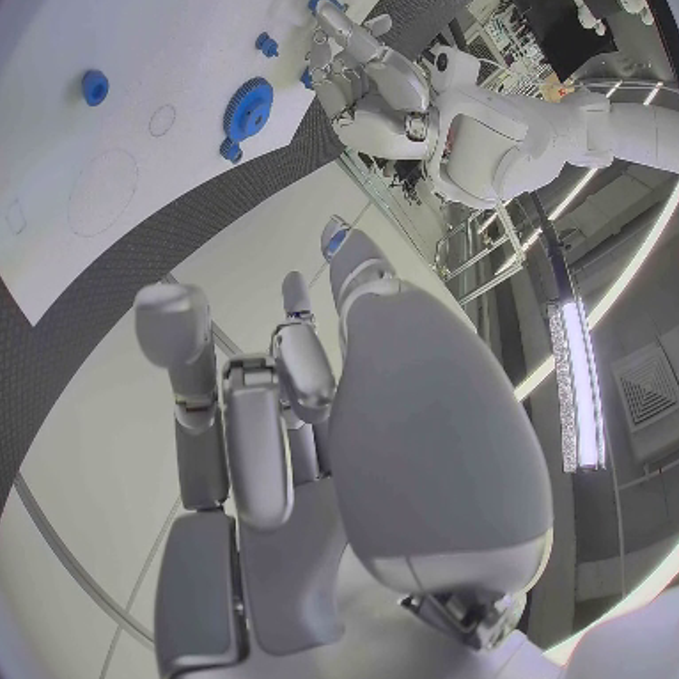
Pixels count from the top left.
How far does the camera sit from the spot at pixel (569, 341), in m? Its depth is about 0.459 m.
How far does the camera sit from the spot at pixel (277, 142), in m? Its depth is about 0.335 m.
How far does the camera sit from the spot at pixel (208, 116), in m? Its depth is about 0.171 m.
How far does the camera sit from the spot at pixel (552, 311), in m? Its depth is about 0.510 m.
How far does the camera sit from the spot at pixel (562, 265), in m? Its depth is about 0.499 m.
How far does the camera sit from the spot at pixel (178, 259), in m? Its depth is about 0.340 m.
